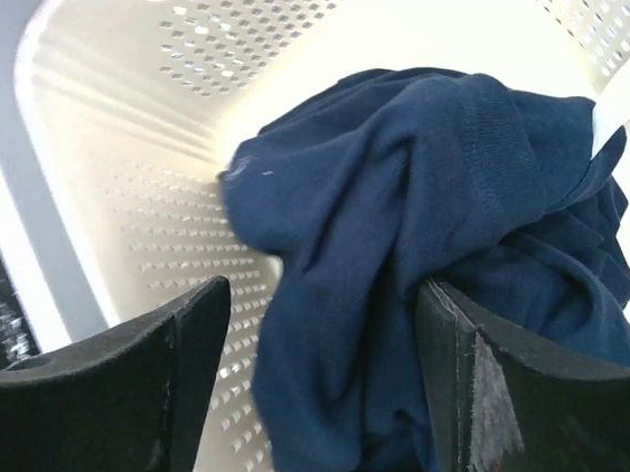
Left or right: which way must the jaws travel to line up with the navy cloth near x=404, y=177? right
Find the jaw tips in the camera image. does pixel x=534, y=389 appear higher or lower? lower
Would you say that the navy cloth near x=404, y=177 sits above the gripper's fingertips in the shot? yes
